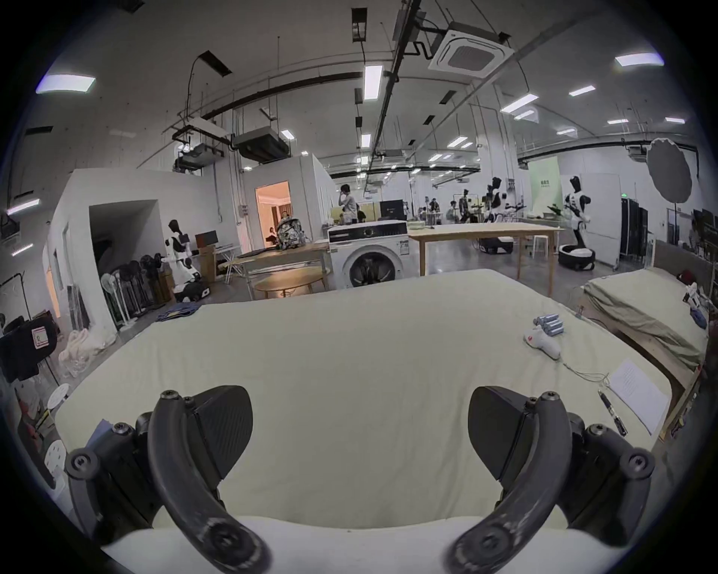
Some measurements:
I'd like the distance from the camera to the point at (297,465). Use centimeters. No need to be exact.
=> It's roughly 27 centimeters from the lens.
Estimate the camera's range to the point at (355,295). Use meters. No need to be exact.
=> Looks like 1.00 meters.
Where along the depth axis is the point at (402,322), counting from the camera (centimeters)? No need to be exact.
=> 70 centimeters.
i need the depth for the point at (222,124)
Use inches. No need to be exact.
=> The camera is 160 inches from the point at (222,124).
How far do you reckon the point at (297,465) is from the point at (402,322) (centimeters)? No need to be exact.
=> ~53 centimeters
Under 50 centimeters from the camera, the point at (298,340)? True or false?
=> False.
